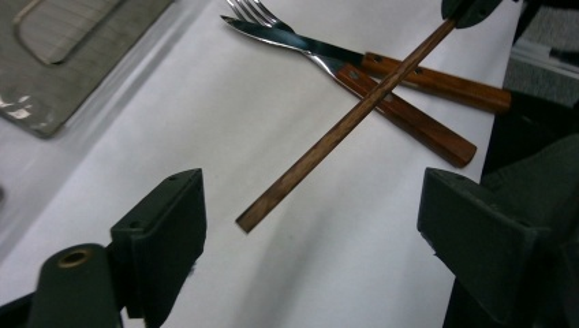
Compared with pixel (170, 208), pixel (51, 32) is farther from the lens by 8 centimetres.
Between pixel (358, 138) and pixel (235, 310), the one more in the foreground is pixel (235, 310).
In this image, the depth of pixel (107, 48) is roughly 19 centimetres.
The depth of pixel (343, 78) is 19 centimetres.
The distance from the camera to pixel (77, 198) comes out to 17 centimetres.
